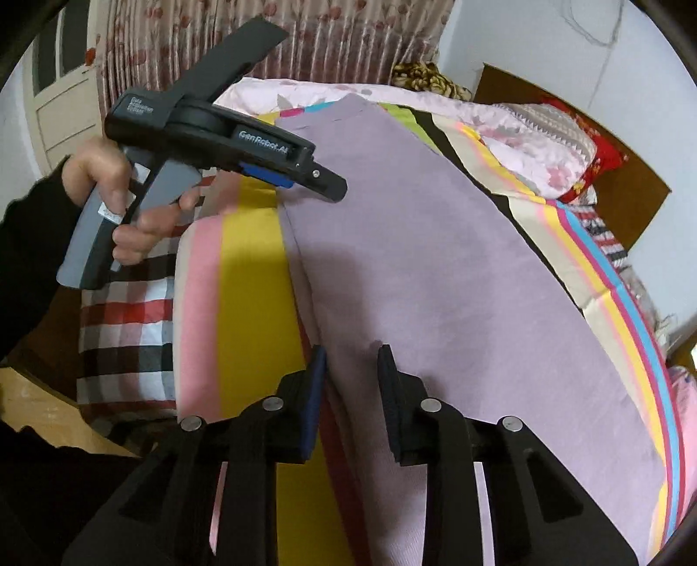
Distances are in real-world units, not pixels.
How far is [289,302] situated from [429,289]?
7.8 centimetres

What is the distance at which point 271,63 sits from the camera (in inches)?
47.78

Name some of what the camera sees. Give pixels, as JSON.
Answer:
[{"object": "cream door", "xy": [57, 100]}, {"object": "patterned curtain", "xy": [304, 39]}, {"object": "red cushion", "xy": [609, 154]}, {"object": "checked sheet", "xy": [126, 322]}]

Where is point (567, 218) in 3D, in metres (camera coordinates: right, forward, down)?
(0.341, 0.310, -0.112)

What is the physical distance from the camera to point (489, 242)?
178mm

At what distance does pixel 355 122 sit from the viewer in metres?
0.278

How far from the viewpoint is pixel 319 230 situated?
17.3 cm

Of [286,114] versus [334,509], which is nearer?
[334,509]

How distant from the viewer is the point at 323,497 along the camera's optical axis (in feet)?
0.287

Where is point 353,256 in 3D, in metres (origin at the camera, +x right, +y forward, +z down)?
(0.002, 0.159, -0.019)

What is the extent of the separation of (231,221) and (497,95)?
6.568ft

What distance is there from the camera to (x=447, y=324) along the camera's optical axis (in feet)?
0.451

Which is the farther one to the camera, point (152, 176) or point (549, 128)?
point (549, 128)

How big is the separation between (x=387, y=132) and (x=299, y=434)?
0.979 feet

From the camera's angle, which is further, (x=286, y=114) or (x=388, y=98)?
(x=388, y=98)

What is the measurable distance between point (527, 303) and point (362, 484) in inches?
5.74

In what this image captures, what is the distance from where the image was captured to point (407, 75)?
1.442 meters

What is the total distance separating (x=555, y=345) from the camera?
135mm
